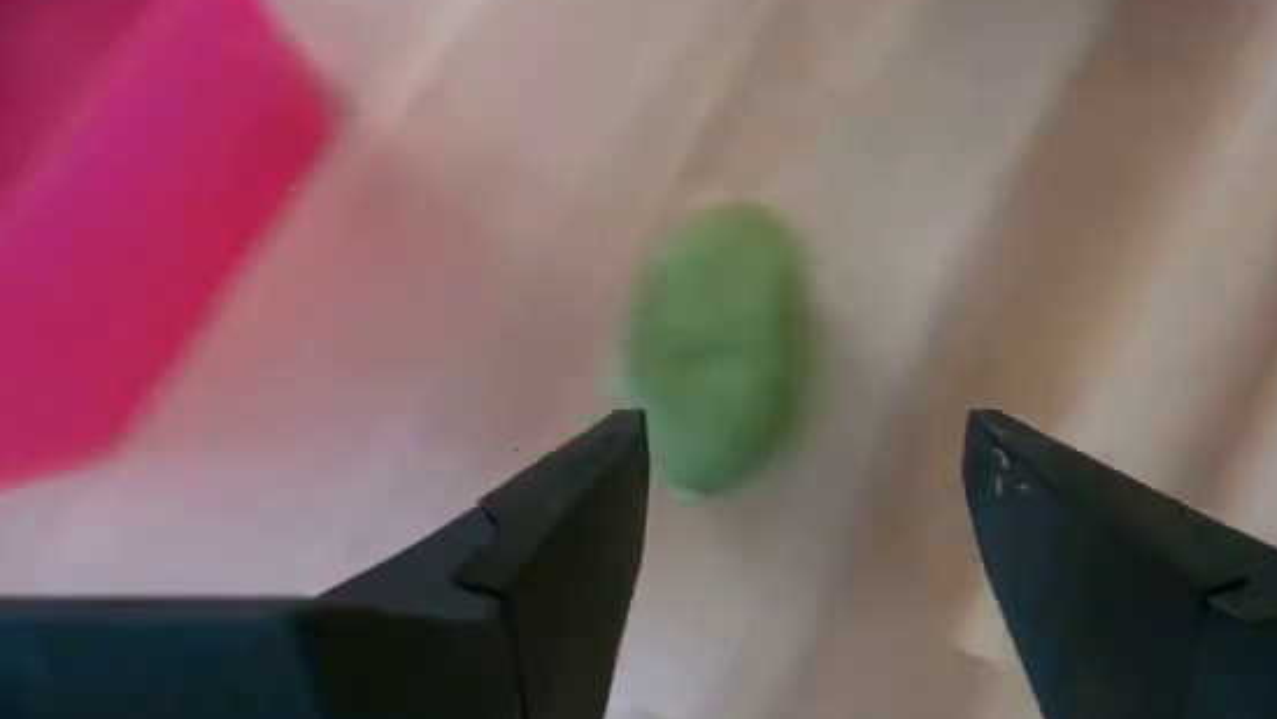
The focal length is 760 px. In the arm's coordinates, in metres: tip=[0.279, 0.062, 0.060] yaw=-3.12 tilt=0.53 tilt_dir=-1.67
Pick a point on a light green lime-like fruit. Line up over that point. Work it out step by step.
Light green lime-like fruit: at (719, 338)
Going straight down, the gripper lands at: (782, 450)
Gap right in the picture ~ -0.014 m
Gap up in the picture ~ 0.021 m
Picture right, in the arm's axes = (cos(yaw), sin(yaw)) = (cos(-3.12), sin(-3.12)) = (-1.000, -0.022)
Picture up, in the arm's axes = (-sin(yaw), cos(yaw)) = (0.022, -1.000)
Move = gap right * picture right + gap up * picture up = -0.014 * (-1.000, -0.022) + 0.021 * (0.022, -1.000) = (0.014, -0.021) m
Goal = tip + move = (0.279, 0.062) + (0.014, -0.021) = (0.293, 0.041) m
Length of the move = sqrt(0.014**2 + (-0.021)**2) = 0.025 m
Lined up already (within 0.02 m)? 0.025 >= 0.02, so no
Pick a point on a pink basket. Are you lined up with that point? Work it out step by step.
Pink basket: at (166, 110)
Going straight down, the gripper lands at: (782, 450)
Gap right in the picture ~ -0.112 m
Gap up in the picture ~ 0.059 m
Picture right, in the arm's axes = (cos(yaw), sin(yaw)) = (cos(-3.12), sin(-3.12)) = (-1.000, -0.022)
Picture up, in the arm's axes = (-sin(yaw), cos(yaw)) = (0.022, -1.000)
Move = gap right * picture right + gap up * picture up = -0.112 * (-1.000, -0.022) + 0.059 * (0.022, -1.000) = (0.113, -0.057) m
Goal = tip + move = (0.279, 0.062) + (0.113, -0.057) = (0.392, 0.005) m
Length of the move = sqrt(0.113**2 + (-0.057)**2) = 0.127 m
Lined up (within 0.02 m)? 0.127 >= 0.02, so no
